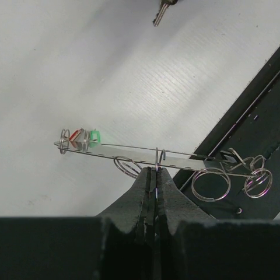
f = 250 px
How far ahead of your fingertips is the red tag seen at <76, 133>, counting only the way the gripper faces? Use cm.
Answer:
approx. 13 cm
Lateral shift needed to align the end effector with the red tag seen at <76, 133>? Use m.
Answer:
0.10 m to the left
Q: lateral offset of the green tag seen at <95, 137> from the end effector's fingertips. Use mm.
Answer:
81 mm to the left
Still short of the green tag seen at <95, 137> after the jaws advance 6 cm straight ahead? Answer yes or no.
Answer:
yes
